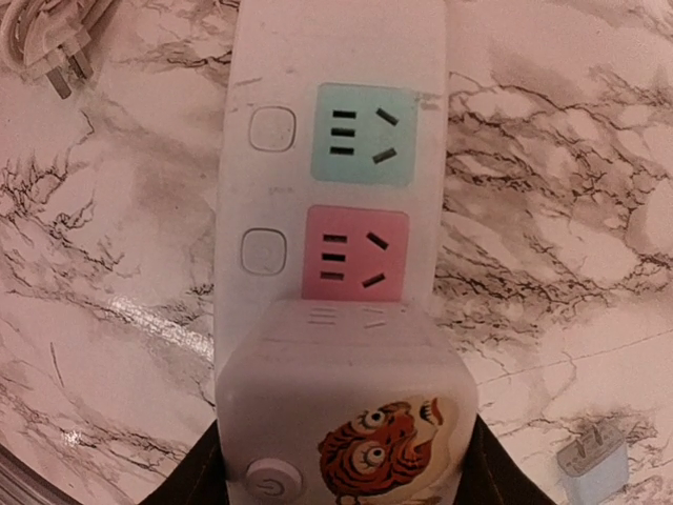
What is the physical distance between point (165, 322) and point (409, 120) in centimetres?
13.7

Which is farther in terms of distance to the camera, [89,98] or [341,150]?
[89,98]

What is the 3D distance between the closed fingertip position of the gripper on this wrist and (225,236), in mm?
73

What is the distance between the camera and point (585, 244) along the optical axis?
0.487 ft

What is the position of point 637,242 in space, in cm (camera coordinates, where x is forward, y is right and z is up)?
(14.7, 16.8, 0.4)

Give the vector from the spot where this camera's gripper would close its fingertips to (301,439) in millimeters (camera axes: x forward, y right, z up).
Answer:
(-28, -6, 14)

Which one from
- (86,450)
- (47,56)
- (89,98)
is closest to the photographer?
(47,56)

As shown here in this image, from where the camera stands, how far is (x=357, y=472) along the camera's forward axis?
6.5 centimetres

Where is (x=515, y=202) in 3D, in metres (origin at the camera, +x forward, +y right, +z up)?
(0.147, 0.084, 0.021)

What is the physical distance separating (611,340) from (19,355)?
35.2 cm

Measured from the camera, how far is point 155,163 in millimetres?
149

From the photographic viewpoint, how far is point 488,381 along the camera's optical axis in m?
0.158

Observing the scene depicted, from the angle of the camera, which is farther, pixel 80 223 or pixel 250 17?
pixel 80 223

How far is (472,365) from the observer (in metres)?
0.157

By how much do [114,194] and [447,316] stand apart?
0.165 meters

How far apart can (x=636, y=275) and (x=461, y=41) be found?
0.154m

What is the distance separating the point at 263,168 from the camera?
0.390 feet

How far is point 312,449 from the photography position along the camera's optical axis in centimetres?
6.6

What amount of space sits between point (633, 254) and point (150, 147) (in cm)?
25.0

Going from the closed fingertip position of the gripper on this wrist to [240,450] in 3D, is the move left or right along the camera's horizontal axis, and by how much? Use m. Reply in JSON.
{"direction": "left", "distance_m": 0.020}

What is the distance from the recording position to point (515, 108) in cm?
14.2

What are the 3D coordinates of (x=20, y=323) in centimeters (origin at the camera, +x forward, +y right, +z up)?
(16.2, -18.6, -4.5)

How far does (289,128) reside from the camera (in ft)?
0.383

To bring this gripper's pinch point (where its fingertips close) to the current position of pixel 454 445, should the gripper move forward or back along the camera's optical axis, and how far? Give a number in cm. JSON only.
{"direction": "back", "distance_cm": 2.7}

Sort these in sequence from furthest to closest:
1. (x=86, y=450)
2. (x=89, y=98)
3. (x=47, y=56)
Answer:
(x=86, y=450), (x=89, y=98), (x=47, y=56)

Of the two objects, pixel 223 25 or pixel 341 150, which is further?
pixel 223 25

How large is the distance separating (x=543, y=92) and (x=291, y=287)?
0.475ft
